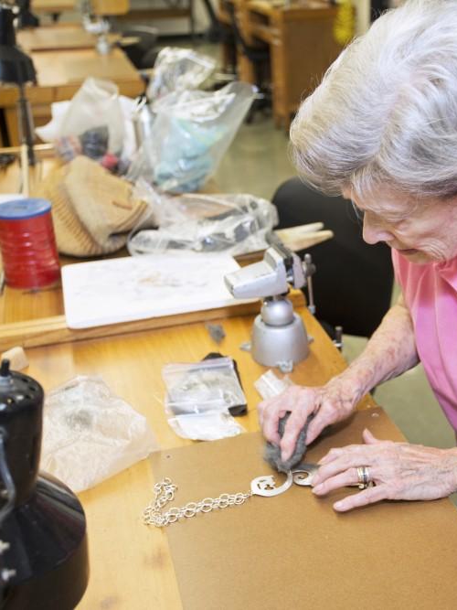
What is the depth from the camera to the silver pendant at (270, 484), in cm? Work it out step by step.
Edges: (249, 486), (293, 483)
Physical size across the view ~ 5.9 cm
Apparent size = sqrt((293 - 249)**2 + (486 - 483)**2) = 44 px
Focal length ~ 760 px
Distance = focal length * physical size / apparent size = 760 * 5.9 / 44 = 101.9 cm
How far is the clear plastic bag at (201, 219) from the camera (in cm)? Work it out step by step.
Edges: (127, 242), (268, 244)
Physical size across the view ~ 33.5 cm
Apparent size = sqrt((268 - 127)**2 + (244 - 242)**2) = 141 px
Distance = focal length * physical size / apparent size = 760 * 33.5 / 141 = 180.6 cm
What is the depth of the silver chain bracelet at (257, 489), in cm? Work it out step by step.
Edges: (143, 513), (315, 466)
Physical size across the view ~ 24.0 cm
Apparent size = sqrt((315 - 143)**2 + (513 - 466)**2) = 178 px
Distance = focal length * physical size / apparent size = 760 * 24.0 / 178 = 102.5 cm
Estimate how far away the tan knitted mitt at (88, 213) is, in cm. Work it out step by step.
Edges: (51, 208), (151, 208)
Physical size across the view ~ 23.8 cm
Apparent size = 151 - 51 = 100 px
Distance = focal length * physical size / apparent size = 760 * 23.8 / 100 = 180.9 cm
